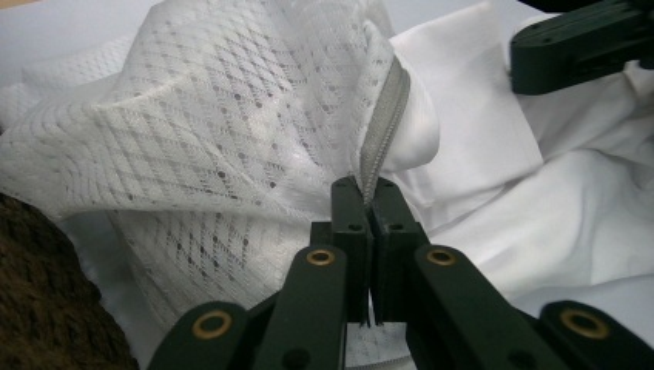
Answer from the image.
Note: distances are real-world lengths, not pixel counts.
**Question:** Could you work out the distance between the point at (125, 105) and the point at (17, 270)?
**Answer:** 6.5 cm

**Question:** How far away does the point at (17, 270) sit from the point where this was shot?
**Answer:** 11.0 cm

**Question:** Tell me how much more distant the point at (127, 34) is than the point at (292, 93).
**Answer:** 12.5 cm

